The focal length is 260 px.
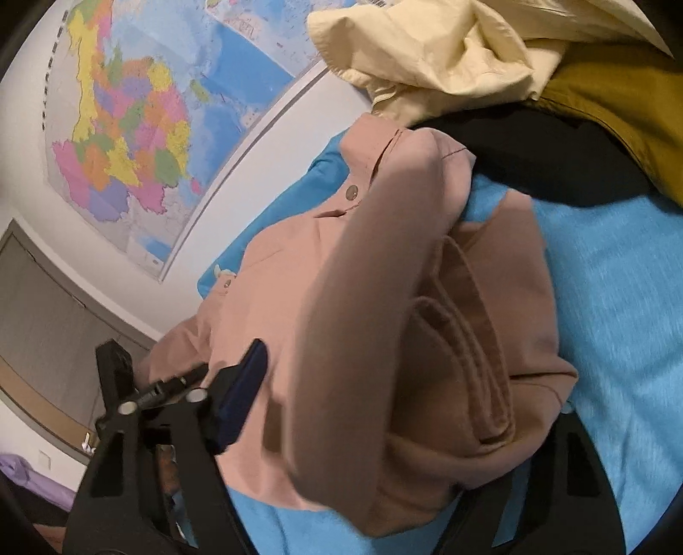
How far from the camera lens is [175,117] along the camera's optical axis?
0.305 m

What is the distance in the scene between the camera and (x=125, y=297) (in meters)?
0.874

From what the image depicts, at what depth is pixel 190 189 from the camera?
0.405 meters

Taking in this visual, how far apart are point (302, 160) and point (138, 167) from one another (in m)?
0.357

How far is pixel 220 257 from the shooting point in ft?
1.700

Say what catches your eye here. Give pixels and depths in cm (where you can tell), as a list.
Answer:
- wall map (141, 120): 30.0 cm
- shirt (383, 302)

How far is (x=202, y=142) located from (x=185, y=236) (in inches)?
8.84

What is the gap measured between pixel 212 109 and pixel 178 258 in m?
0.388

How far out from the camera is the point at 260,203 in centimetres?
39.5

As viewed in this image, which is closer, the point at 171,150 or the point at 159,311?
the point at 171,150

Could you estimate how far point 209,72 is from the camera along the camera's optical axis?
0.838 feet

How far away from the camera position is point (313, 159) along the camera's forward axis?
1.064 feet

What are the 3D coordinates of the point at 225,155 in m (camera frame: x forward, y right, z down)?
(0.355, -0.184, -0.189)

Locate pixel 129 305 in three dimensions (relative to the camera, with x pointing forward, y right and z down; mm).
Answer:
(936, -1003, 139)

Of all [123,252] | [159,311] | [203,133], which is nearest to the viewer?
[203,133]

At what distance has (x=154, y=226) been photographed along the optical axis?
0.483 metres

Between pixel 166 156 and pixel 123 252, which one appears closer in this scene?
pixel 166 156

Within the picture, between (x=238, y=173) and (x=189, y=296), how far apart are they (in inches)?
20.51
